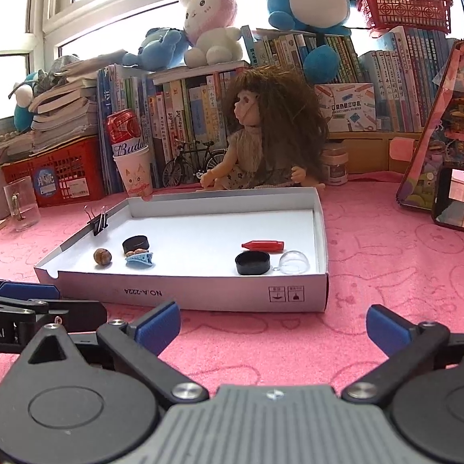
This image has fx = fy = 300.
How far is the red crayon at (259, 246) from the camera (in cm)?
33.7
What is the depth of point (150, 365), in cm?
6.4
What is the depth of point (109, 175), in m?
0.609
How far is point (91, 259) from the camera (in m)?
0.320
